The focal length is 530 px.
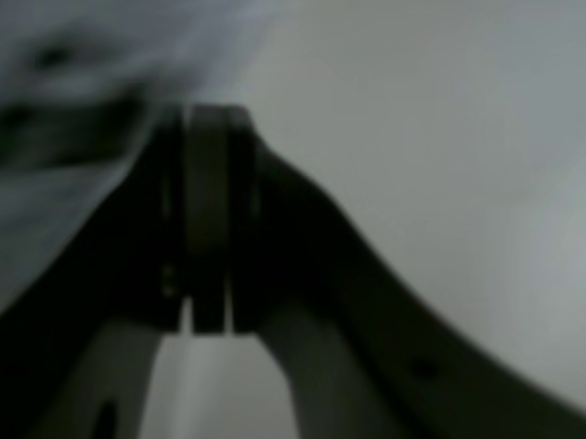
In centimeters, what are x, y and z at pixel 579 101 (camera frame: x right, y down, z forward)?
(8.3, -3.5, 16.5)

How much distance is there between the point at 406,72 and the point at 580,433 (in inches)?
4.96

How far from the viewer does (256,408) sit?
0.547ft

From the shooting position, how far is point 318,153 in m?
0.163

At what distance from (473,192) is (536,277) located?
0.102 feet

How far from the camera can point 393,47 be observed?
162 millimetres

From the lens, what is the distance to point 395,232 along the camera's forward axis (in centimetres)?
16.6

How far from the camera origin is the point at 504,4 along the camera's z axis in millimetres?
162

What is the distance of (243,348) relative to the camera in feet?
0.541

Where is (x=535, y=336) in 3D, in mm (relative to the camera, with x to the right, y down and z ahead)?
(71, 34, 170)

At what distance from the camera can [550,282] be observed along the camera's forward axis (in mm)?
169

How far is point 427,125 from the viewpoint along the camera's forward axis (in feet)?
0.539

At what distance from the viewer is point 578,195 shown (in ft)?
0.550

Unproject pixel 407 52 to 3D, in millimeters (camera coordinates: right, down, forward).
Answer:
(34, -50, 162)

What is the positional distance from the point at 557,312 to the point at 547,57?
7.5cm

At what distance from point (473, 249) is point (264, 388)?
2.98 inches

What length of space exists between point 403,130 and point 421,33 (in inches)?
1.17

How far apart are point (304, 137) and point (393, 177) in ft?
0.096
